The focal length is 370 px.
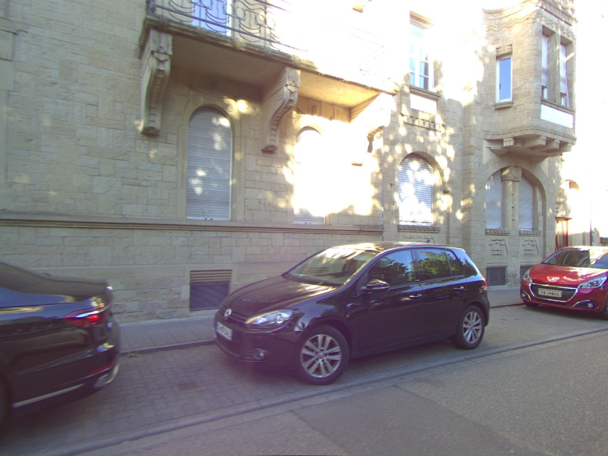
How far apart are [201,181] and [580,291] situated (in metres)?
7.97

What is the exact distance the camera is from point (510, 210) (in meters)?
12.3

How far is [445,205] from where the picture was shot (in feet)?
36.0

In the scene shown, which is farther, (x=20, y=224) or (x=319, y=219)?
(x=319, y=219)

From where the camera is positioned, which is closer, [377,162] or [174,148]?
[174,148]

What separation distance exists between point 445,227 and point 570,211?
296 inches

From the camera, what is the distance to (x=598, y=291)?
7.66 m

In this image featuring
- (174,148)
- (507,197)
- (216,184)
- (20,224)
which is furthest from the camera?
(507,197)

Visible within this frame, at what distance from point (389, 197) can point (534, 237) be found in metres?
6.46

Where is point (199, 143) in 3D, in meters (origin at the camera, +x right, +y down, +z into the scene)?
(-2.00, -1.57, 7.17)

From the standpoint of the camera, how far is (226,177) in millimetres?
7367

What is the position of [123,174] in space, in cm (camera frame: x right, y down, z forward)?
(-301, -85, 620)

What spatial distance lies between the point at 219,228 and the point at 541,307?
7.66m

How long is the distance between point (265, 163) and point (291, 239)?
1.58 meters

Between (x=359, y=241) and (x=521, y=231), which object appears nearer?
(x=359, y=241)

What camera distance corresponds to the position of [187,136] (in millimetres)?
7057

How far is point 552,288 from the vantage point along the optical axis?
8.12 meters

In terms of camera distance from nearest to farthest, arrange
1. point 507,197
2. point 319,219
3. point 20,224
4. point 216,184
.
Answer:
point 20,224 < point 216,184 < point 319,219 < point 507,197

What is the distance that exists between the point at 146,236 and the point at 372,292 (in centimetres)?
413

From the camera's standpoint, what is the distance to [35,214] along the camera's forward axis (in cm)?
554

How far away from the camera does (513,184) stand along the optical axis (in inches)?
485

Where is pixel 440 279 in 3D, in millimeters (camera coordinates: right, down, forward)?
(1883, 679, 5172)

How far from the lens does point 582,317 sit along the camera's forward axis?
7.95 metres
